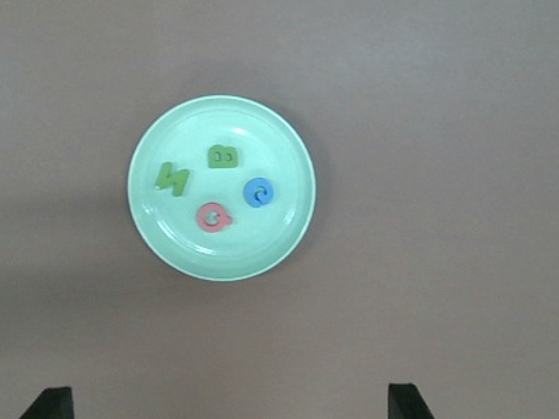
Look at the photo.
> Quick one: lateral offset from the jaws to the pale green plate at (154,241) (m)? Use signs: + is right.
-0.105
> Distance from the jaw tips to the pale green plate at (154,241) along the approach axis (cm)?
41.3
